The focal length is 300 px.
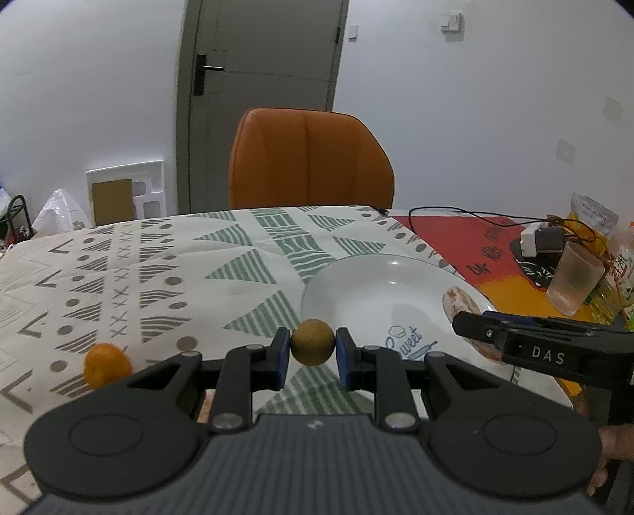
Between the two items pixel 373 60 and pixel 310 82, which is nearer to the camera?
pixel 373 60

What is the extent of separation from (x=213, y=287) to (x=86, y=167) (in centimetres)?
154.6

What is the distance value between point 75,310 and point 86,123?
4.897 feet

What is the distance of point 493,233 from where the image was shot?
586mm

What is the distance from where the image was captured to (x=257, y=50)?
4.106 ft

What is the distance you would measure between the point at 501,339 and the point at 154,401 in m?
0.182

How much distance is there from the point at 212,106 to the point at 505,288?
154.2 cm

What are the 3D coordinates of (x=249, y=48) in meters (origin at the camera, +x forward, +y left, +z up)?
(1.231, 0.349, 1.147)

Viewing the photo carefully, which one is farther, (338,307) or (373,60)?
(373,60)

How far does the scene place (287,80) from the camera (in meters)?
1.413

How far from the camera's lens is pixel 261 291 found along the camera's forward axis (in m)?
0.308

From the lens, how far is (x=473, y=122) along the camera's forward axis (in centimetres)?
81.7

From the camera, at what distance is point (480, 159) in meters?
0.833

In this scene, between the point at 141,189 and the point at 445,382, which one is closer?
the point at 445,382

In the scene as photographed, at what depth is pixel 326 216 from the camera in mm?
499

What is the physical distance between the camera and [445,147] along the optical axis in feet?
3.142

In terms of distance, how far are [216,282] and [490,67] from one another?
101.9 centimetres

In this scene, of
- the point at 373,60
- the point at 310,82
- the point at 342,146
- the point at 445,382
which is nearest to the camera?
the point at 445,382

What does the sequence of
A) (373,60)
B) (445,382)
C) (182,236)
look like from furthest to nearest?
(373,60)
(182,236)
(445,382)

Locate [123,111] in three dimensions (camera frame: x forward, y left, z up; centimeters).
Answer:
(114.1, 99.8, 79.6)

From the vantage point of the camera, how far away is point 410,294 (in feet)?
1.046

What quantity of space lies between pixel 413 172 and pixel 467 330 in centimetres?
108.6

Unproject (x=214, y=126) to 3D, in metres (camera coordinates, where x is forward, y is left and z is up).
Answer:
(1.403, 0.538, 0.748)
